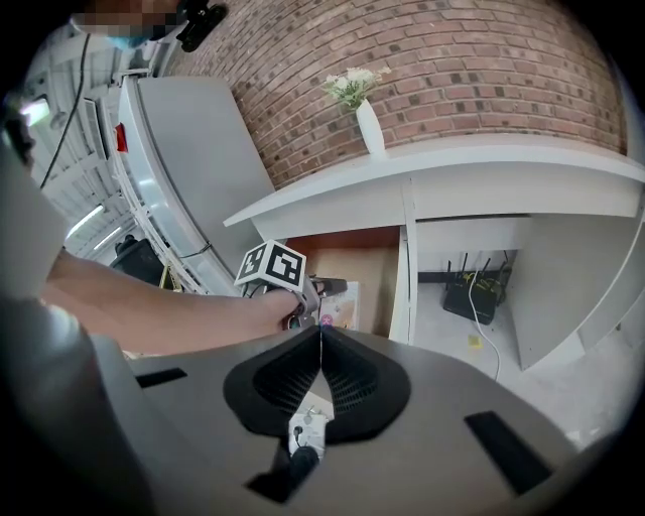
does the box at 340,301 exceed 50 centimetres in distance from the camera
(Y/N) N
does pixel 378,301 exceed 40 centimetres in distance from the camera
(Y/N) N
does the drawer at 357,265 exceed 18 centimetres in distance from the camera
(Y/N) Y
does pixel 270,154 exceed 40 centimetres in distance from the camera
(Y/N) Y
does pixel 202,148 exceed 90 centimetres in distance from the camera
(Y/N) N
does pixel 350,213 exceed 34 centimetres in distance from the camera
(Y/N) N
